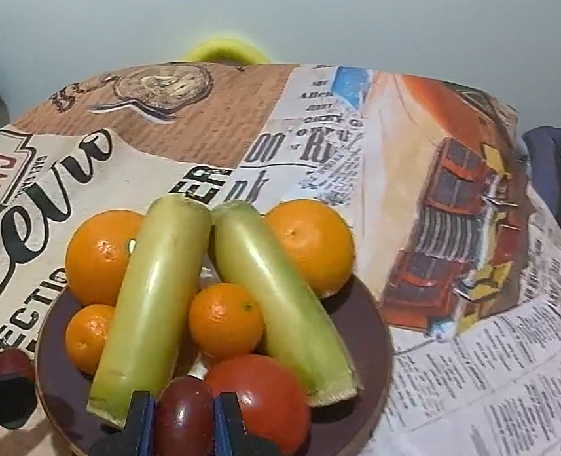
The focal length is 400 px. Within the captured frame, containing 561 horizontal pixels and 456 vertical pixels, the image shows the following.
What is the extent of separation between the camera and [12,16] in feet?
3.563

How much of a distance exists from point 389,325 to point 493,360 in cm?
7.1

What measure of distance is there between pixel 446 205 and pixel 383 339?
165 mm

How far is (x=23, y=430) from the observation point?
159 millimetres

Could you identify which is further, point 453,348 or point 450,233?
point 450,233

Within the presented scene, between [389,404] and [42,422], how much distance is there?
0.598ft

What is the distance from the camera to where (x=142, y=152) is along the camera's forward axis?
16.03 inches

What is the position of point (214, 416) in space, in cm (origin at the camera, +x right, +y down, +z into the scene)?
(-1.7, 5.3, 10.5)

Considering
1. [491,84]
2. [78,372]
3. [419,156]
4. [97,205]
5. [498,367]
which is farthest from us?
[491,84]

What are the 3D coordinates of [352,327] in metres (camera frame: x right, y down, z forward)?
(0.042, 0.054, 0.222)

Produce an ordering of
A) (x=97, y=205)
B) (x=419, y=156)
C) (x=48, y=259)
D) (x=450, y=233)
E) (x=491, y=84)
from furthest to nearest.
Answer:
(x=491, y=84)
(x=419, y=156)
(x=97, y=205)
(x=450, y=233)
(x=48, y=259)

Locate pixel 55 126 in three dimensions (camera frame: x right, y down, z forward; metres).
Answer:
(-0.265, -0.138, 0.436)

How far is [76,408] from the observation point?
0.160 m

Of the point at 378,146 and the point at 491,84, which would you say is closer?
the point at 378,146

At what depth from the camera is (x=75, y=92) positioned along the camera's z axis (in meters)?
0.482

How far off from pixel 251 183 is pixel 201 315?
216 millimetres

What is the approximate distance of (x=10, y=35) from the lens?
3.694 feet

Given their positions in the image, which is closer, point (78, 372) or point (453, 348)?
point (78, 372)

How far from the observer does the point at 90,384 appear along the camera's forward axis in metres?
0.178

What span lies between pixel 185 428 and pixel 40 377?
11.6 cm

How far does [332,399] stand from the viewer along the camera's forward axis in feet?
0.543

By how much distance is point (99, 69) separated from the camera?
48.58 inches

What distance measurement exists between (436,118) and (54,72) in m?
1.329
